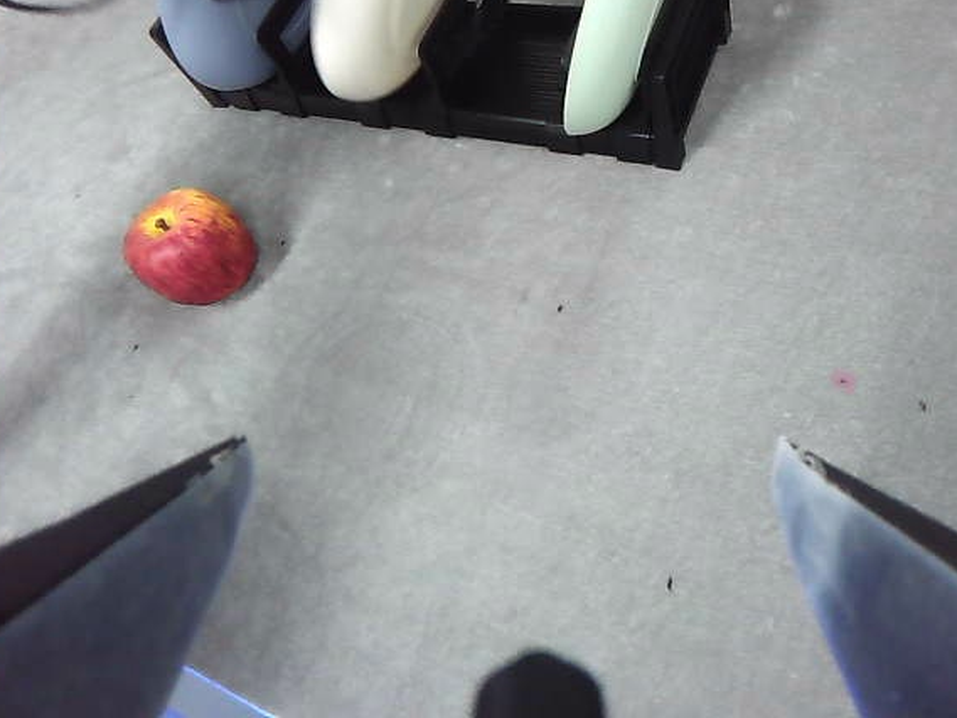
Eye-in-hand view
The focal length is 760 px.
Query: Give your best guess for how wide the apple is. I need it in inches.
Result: 3.0 inches
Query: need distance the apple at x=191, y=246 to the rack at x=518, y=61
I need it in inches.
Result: 10.0 inches
